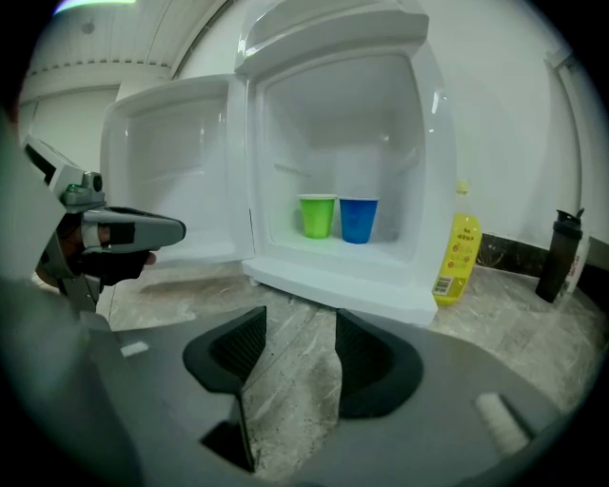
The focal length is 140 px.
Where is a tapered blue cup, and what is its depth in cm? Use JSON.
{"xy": [358, 212], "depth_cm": 22.0}
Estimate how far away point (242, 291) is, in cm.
24.7
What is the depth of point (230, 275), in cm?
29.6
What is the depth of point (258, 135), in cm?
20.5
